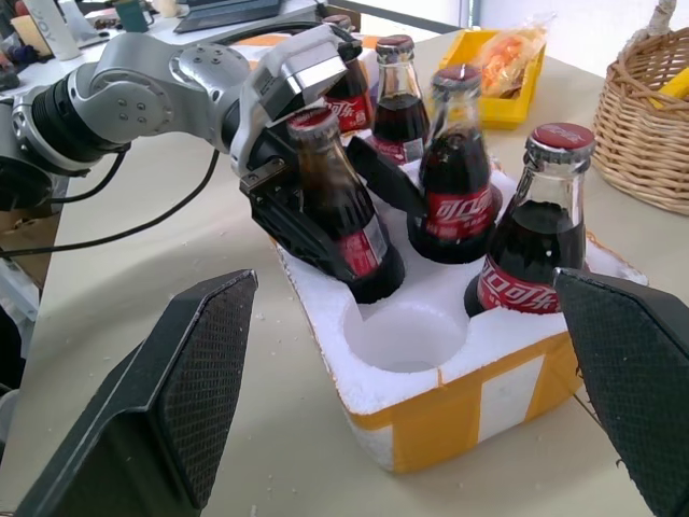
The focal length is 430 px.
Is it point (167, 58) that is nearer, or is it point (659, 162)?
point (167, 58)

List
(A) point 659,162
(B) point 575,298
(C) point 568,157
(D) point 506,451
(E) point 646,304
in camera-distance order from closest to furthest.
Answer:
(E) point 646,304 → (B) point 575,298 → (C) point 568,157 → (D) point 506,451 → (A) point 659,162

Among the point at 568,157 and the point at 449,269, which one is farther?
the point at 449,269

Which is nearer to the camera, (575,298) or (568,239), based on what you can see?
(575,298)

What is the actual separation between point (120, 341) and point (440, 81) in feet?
1.123

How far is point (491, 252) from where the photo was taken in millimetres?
227

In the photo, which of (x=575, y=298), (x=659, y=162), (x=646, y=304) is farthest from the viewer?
(x=659, y=162)

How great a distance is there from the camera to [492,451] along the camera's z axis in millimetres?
266

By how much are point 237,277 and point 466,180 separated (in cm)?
19.8

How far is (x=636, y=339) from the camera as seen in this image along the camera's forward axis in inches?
2.83

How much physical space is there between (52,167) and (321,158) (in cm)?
23.6

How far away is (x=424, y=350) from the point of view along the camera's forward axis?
0.802ft

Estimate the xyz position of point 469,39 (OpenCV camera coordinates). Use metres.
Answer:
(0.187, -0.315, 0.608)

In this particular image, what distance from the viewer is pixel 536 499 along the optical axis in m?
0.245

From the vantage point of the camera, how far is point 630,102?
1.246 ft

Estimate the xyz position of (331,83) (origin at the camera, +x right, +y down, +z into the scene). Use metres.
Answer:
(-0.005, -0.092, 0.225)

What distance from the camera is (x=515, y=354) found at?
198mm

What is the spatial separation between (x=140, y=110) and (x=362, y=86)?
23.2cm

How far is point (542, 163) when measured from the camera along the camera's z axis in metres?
0.184

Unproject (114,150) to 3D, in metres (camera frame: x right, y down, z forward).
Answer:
(-0.178, -0.085, 0.333)

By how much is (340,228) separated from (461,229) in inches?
3.23

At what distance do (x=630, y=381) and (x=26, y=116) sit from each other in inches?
14.72

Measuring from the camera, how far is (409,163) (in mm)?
344
